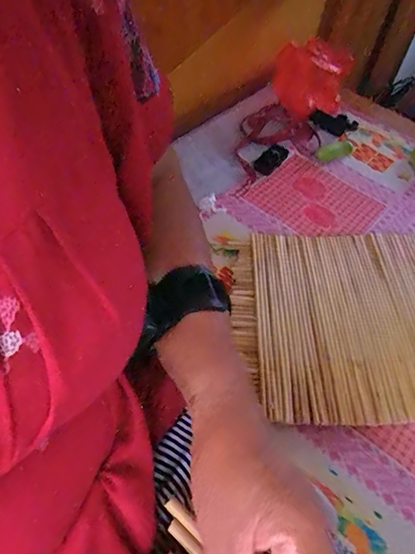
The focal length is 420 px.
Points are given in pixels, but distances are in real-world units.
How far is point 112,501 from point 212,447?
0.062m

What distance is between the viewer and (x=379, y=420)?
69.6 centimetres

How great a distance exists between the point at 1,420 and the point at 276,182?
3.233 feet

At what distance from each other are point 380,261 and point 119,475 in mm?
790

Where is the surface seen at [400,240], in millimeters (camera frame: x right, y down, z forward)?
(432, -82, 946)

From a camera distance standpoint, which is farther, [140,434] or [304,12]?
[304,12]

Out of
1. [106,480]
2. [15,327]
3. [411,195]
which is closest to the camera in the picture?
[15,327]

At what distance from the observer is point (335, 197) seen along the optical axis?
1.054 meters

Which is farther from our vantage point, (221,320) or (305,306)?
(305,306)

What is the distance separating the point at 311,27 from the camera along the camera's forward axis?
1.024 m

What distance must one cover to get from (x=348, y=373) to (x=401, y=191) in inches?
20.72

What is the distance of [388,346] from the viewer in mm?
759

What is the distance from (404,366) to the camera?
29.22 inches

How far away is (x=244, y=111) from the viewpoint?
46.47 inches

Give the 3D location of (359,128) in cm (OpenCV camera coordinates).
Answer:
(42.8, -41.9, 119.3)

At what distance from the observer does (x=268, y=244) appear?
91.5 centimetres

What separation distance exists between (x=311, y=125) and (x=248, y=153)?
0.204m

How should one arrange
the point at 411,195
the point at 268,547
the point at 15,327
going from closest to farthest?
1. the point at 15,327
2. the point at 268,547
3. the point at 411,195

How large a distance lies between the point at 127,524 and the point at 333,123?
1120 millimetres

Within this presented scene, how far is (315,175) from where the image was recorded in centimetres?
109.2

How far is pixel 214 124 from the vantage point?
44.44 inches

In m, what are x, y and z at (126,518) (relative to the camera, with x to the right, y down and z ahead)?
(-0.045, 0.134, 0.235)
